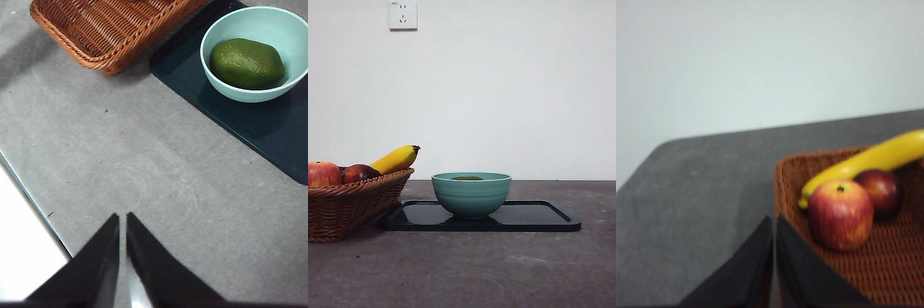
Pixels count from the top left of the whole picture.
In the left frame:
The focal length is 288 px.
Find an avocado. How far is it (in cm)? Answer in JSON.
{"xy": [246, 63], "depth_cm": 32.2}
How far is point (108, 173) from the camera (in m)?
0.366
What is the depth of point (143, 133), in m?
0.377
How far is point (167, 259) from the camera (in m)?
0.084
